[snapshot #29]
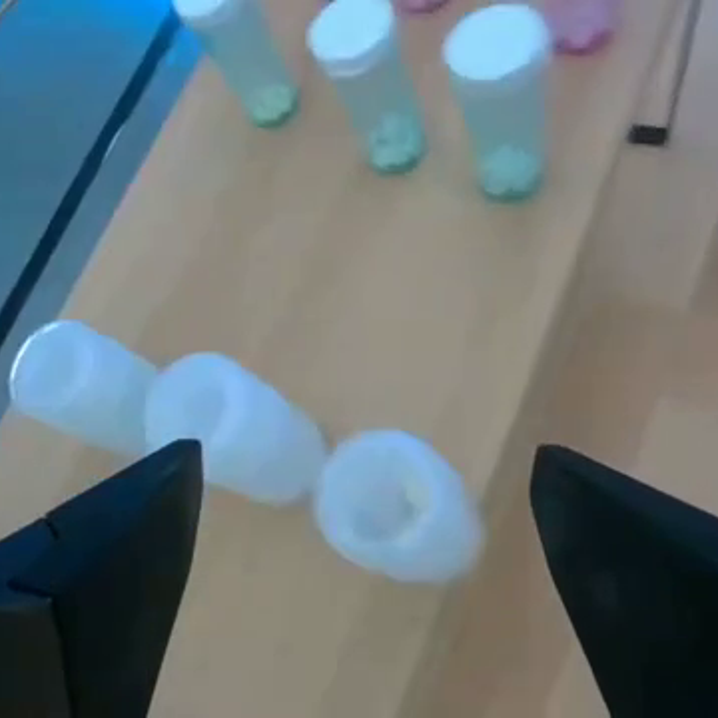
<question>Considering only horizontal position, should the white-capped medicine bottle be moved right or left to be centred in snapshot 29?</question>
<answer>left</answer>
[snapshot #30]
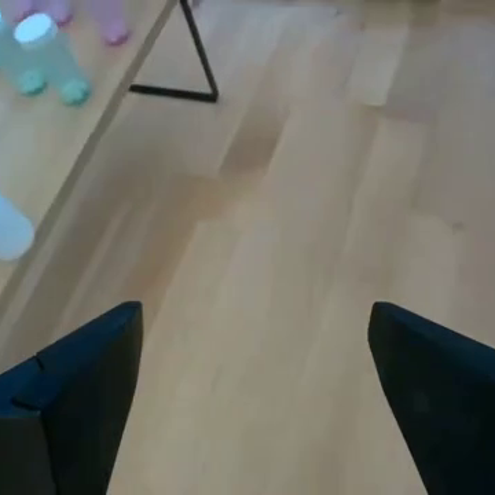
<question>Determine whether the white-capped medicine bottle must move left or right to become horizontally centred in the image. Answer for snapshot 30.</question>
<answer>right</answer>
